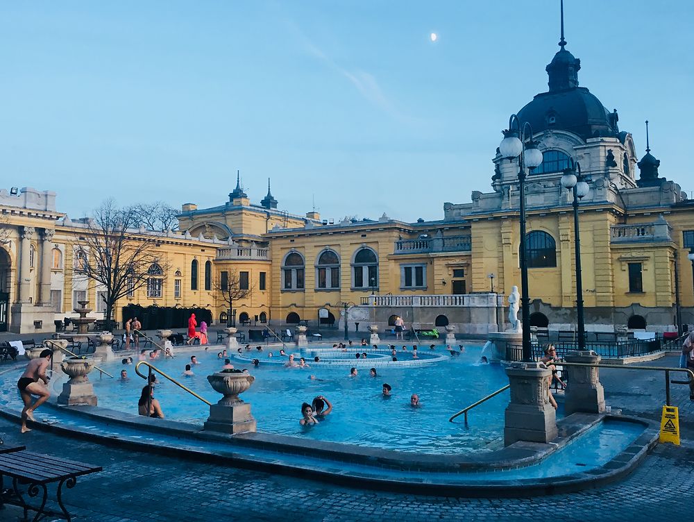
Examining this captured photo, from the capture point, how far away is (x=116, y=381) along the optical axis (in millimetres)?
20688

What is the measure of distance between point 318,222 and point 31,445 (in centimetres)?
6524

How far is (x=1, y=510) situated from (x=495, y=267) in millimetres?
40069

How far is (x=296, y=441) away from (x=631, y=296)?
3591 centimetres

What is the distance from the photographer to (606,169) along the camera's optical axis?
4572 cm

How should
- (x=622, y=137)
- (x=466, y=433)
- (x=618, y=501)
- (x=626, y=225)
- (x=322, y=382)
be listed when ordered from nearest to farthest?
1. (x=618, y=501)
2. (x=466, y=433)
3. (x=322, y=382)
4. (x=626, y=225)
5. (x=622, y=137)

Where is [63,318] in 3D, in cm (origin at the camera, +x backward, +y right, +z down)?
(-4531, -2185, 447)

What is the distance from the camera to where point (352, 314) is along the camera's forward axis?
145 feet

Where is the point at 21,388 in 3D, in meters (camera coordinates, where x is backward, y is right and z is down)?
(-11.08, -6.14, 2.40)

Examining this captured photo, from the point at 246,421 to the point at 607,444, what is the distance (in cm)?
630

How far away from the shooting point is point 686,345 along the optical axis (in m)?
12.0

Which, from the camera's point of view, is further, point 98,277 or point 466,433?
point 98,277

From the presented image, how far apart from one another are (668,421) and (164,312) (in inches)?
1687

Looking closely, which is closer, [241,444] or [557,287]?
[241,444]

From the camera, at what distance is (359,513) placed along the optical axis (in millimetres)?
6680

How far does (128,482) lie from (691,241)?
43360mm

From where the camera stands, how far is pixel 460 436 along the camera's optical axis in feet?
40.1

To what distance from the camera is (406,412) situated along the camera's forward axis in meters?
15.3

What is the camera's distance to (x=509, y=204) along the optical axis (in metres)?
43.3

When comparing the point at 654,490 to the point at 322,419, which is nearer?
the point at 654,490

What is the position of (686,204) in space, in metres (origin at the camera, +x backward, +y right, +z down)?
(-41.22, 23.82, -3.97)

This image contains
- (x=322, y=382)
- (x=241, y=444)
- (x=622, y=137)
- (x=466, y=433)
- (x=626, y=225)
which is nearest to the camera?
(x=241, y=444)

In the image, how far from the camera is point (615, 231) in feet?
133
